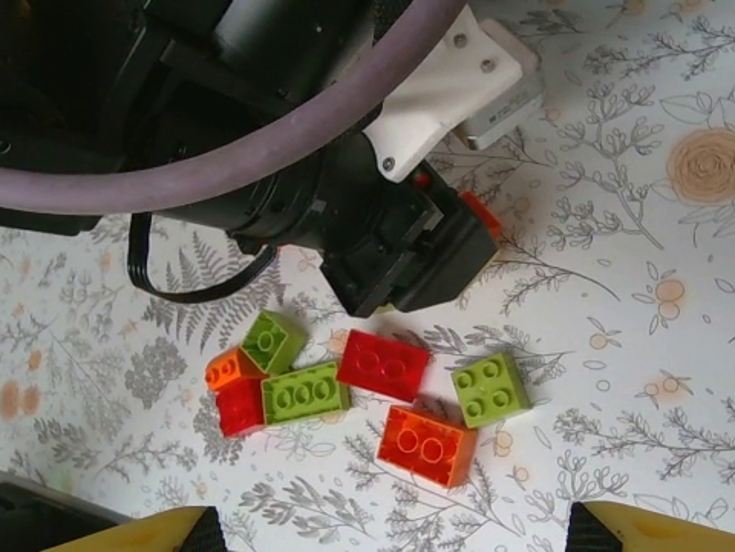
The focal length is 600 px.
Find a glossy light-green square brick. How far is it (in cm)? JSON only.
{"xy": [273, 342], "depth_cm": 39.6}
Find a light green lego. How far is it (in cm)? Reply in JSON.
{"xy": [492, 394], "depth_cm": 31.2}
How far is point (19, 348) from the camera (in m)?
0.602
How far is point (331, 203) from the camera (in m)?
0.237
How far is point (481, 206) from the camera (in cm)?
34.5
